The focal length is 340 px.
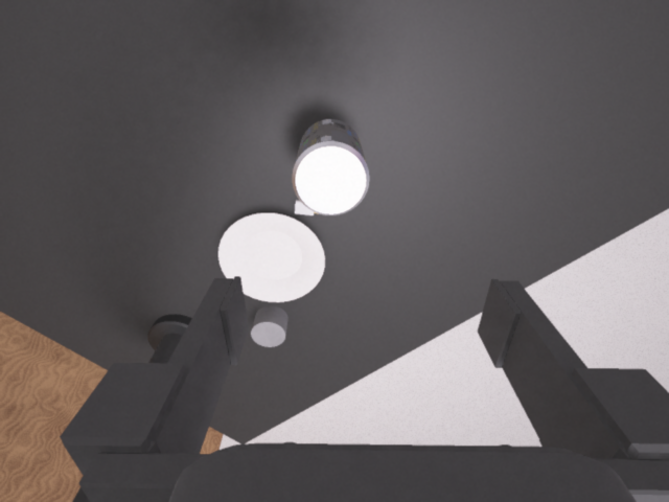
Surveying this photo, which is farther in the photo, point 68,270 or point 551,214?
point 68,270

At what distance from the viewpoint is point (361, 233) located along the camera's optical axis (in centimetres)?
48.1

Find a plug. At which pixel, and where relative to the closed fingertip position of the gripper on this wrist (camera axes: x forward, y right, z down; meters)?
[301,209], offset (0.331, -0.053, -0.073)

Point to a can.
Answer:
(330,168)

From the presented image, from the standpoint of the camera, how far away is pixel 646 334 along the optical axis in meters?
1.48

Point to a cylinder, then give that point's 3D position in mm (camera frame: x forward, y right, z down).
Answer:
[270, 326], at (520, -97, 114)

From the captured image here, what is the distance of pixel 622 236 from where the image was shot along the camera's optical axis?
1.23 m

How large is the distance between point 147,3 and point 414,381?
5.379ft

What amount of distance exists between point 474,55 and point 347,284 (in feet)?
1.09

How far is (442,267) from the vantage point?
0.51 m

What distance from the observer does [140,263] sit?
0.50m

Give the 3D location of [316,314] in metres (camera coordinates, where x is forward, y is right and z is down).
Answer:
(0.557, -0.030, 0.102)

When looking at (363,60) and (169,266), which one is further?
(169,266)

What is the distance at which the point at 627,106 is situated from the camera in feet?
1.30

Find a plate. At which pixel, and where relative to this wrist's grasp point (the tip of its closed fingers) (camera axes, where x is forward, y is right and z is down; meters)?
[272, 256], offset (0.375, -0.100, -0.010)

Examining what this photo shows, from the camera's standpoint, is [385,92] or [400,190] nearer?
[385,92]

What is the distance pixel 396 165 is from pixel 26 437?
729 millimetres

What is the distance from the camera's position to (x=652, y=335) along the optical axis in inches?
58.35

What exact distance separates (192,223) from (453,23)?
0.39m

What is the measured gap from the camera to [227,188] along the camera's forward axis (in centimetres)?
44.4

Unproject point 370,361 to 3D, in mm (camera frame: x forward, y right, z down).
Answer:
(617, 65, 198)
